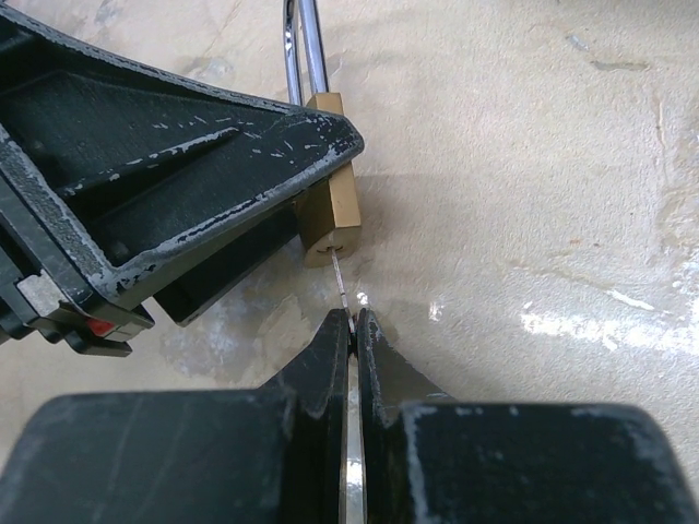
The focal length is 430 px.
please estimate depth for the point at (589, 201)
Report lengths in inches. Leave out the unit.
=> 5.7
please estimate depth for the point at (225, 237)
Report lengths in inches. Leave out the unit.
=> 4.2
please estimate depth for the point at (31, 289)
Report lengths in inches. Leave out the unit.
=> 3.5
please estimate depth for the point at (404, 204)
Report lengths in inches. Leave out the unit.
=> 6.9
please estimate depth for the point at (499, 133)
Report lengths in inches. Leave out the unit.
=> 6.5
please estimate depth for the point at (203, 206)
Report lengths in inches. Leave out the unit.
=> 4.2
